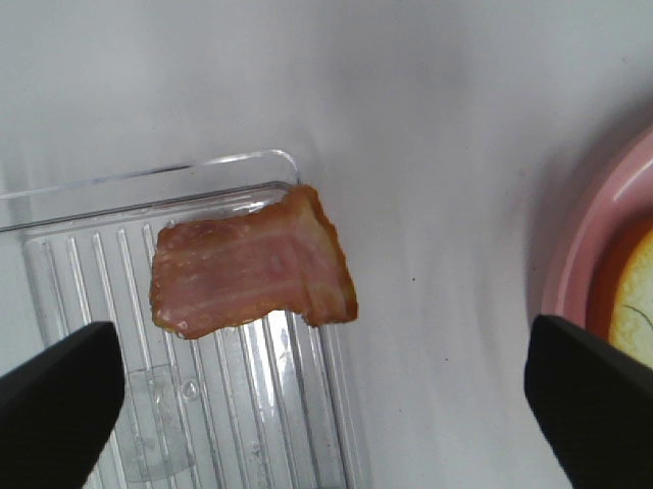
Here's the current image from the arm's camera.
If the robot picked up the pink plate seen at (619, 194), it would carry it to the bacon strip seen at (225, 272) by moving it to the left in the frame.
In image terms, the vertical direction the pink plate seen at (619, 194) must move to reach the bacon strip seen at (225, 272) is down.
